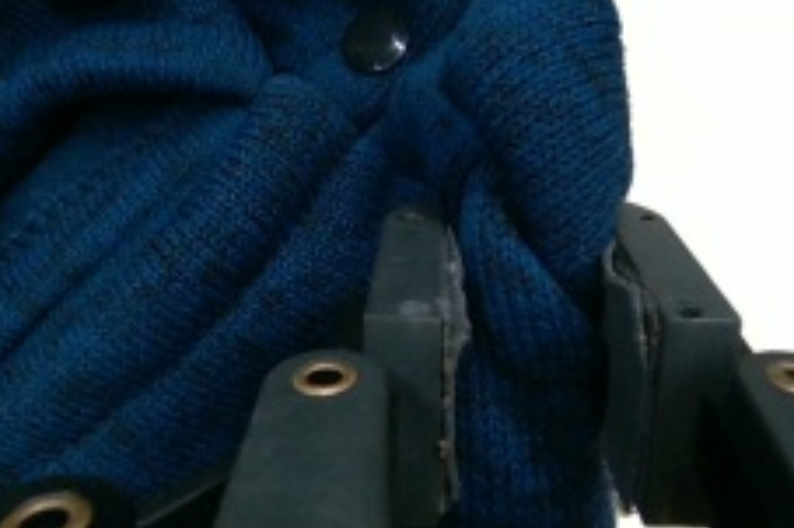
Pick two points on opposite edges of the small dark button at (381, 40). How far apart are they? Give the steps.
Physical size ≈ 1.1 cm
Opposite edges: (344, 40), (407, 40)
Apparent size = 407 - 344 = 63 px
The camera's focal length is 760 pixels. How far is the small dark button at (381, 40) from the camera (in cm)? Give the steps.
Distance from the camera = focal length * physical size / apparent size = 760 * 1.1 / 63 = 13.3 cm
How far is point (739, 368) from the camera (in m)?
0.07
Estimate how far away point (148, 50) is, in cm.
10.6
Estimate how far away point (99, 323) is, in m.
0.10
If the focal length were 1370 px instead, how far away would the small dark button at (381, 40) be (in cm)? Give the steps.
Distance from the camera = focal length * physical size / apparent size = 1370 * 1.1 / 63 = 23.9 cm
